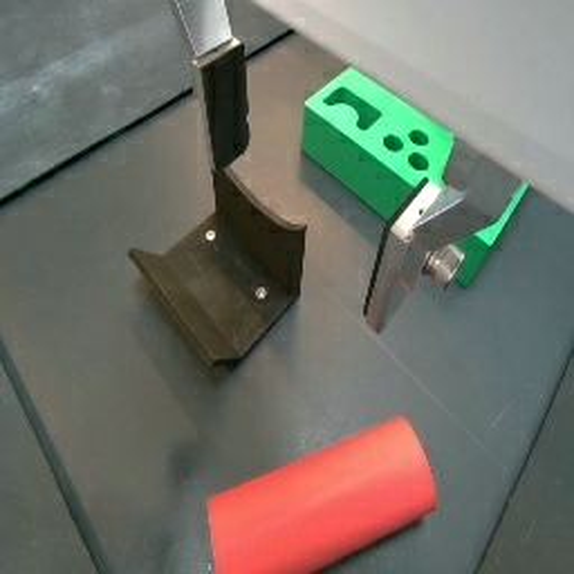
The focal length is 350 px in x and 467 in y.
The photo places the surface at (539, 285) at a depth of 35.8 centimetres.
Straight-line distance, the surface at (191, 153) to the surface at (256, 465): 29.7 centimetres.
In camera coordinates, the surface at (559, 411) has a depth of 28.4 centimetres.
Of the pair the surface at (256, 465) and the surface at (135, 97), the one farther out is the surface at (135, 97).
